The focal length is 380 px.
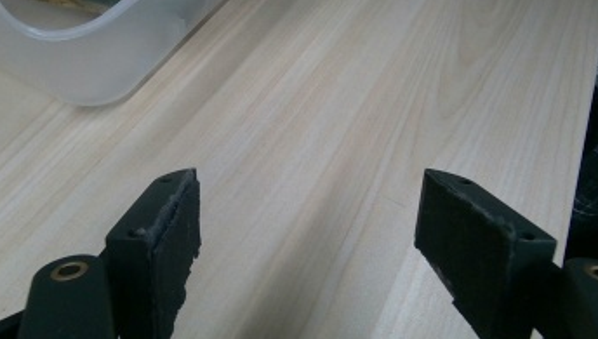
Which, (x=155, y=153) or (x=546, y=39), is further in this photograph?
(x=546, y=39)

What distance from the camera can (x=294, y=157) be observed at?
0.172 metres

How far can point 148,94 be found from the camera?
0.175 m

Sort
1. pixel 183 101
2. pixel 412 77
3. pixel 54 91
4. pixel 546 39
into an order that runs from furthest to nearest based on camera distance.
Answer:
1. pixel 546 39
2. pixel 412 77
3. pixel 183 101
4. pixel 54 91

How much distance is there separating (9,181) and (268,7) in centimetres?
15.7

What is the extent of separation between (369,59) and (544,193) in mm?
108

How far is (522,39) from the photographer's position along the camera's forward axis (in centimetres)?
23.6

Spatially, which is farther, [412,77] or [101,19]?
[412,77]

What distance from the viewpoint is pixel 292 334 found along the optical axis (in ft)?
0.447

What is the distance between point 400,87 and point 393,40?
0.034 meters

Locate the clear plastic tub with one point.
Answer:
[84,59]

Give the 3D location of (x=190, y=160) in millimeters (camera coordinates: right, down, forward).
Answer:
(-48, -4, 162)

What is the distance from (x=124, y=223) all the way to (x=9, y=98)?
14.2 centimetres

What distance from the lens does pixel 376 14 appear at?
22.7 cm

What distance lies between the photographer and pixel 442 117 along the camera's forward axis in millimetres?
197

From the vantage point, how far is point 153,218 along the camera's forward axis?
0.232 ft

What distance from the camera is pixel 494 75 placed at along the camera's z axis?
217mm

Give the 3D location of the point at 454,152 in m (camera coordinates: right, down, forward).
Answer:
(0.075, -0.008, 0.187)
